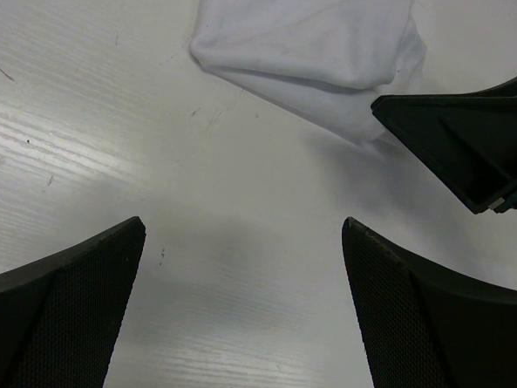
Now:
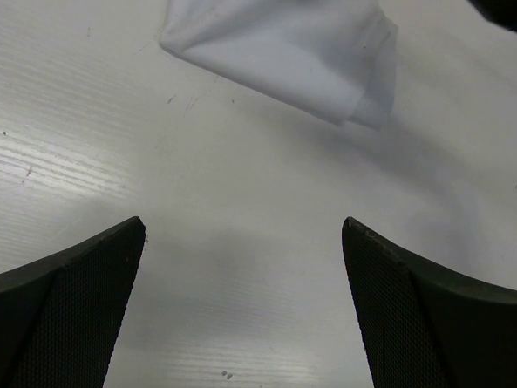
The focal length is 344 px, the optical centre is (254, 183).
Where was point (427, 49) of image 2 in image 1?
[457, 70]
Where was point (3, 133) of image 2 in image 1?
[26, 141]
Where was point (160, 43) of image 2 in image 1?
[189, 53]
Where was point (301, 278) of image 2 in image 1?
[310, 299]
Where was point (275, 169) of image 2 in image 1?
[294, 188]
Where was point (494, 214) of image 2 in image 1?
[509, 243]
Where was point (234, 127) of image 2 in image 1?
[256, 144]
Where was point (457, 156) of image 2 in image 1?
hidden
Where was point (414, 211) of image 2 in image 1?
[428, 236]
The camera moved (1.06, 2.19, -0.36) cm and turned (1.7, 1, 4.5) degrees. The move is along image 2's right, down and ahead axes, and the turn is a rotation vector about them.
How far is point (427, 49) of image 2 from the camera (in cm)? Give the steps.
Match in image 1: (457, 70)
Lens distortion: small
Corrected for the turn = (457, 70) rotated by (-1.7, -1, -4.5) degrees = (438, 67)
Shift in y = 67 − 49 = 18 px
Pixels from centre = 67 − 183 = -116 px
Depth = (focal length × move down − pixels from centre × move ahead) ÷ shift = (344 × 2.19 − (-116) × (-0.36)) ÷ 18 = (753.36 − 41.76) ÷ 18 = 711.6 ÷ 18 = 39.5 cm
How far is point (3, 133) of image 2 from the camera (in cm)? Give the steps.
Match in image 1: (26, 141)
Lens distortion: small
Corrected for the turn = (26, 141) rotated by (-1.7, -1, -4.5) degrees = (16, 169)
Shift in y = 169 − 133 = 36 px
Pixels from centre = 169 − 183 = -14 px
Depth = (focal length × move down − pixels from centre × move ahead) ÷ shift = (344 × 2.19 − (-14) × (-0.36)) ÷ 36 = (753.36 − 5.04) ÷ 36 = 748.32 ÷ 36 = 20.8 cm
